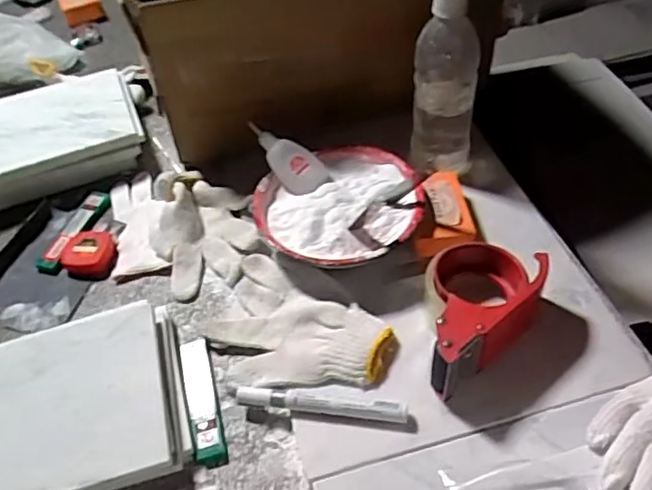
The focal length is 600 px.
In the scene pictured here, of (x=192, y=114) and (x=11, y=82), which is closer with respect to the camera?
(x=192, y=114)

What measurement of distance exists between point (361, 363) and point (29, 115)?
21.51 inches

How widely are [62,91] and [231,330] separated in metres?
0.455

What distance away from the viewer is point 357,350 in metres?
0.526

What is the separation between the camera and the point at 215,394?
1.753ft

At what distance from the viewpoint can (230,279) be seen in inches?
24.08

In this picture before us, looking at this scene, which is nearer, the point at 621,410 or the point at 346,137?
the point at 621,410

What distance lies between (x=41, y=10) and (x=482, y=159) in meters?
0.893

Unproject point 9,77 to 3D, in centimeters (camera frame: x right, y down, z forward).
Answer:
(-48.8, -25.9, 92.5)

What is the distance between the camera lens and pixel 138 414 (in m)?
0.476

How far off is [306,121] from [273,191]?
150 mm

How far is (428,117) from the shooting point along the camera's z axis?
64.0 centimetres

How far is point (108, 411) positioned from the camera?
18.88 inches

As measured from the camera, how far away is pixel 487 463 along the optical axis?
469 mm

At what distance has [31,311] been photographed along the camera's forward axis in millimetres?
617

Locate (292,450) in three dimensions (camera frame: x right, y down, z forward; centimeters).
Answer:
(-2.8, 17.1, 49.8)

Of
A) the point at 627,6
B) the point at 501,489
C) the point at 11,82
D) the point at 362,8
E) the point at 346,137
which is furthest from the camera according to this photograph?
the point at 627,6

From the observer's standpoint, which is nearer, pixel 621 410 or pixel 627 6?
pixel 621 410

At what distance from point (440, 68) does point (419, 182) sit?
123 mm

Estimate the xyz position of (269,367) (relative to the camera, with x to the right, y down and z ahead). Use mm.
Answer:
(-50, 109, 536)

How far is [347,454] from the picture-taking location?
1.589 feet

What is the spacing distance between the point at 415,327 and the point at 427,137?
248 mm

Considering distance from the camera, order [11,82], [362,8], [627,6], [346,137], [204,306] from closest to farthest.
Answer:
[204,306]
[362,8]
[346,137]
[11,82]
[627,6]
